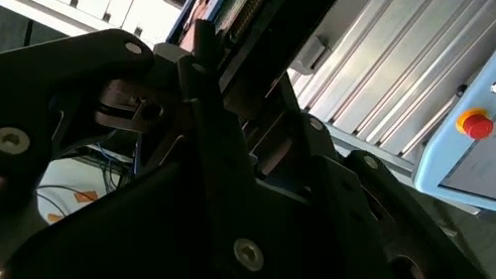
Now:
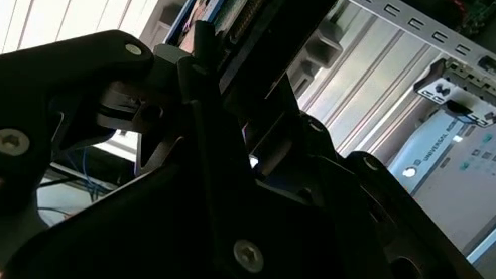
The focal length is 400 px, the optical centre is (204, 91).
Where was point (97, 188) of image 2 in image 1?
[111, 161]
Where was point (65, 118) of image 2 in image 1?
on the gripper
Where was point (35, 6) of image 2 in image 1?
out of view
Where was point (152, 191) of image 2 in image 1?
on the gripper
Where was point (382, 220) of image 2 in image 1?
on the gripper
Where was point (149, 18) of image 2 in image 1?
out of view
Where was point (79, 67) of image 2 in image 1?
on the gripper
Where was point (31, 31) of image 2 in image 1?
out of view
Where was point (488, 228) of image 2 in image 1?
out of view
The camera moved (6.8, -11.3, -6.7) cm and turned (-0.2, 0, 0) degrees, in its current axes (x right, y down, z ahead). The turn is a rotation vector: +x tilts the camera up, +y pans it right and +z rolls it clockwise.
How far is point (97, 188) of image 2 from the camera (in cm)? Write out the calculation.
Same point in image 1: (111, 161)
Lens distortion: small
With the camera's turn undone = (111, 161) rotated by (0.2, 0, 0) degrees = (111, 160)
Disparity in y = 160 - 188 = -28 px
Pixels from centre = 160 - 91 = 69 px
Depth = (focal length * move down - pixels from centre * move ahead) / disparity = (400 * (-11.3) - 69 * (-6.7)) / (-28) = (-4520 - (-462.3)) / (-28) = -4057.7 / (-28) = 144.9 cm
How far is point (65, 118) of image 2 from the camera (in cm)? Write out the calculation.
Same point in image 1: it moves with the camera, so can't triangulate
Depth: about 9.5 cm
